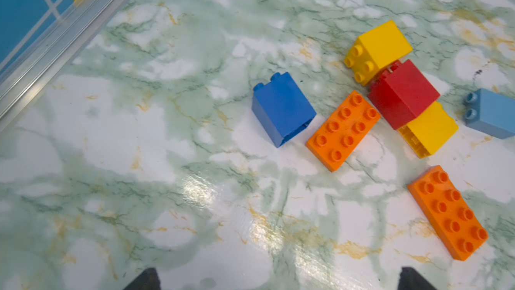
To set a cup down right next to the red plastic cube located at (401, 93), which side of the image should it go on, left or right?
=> right
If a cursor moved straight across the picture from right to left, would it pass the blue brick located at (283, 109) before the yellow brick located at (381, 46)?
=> no
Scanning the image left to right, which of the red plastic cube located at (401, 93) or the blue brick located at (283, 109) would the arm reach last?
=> the red plastic cube
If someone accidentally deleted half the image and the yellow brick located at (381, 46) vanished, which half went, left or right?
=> right
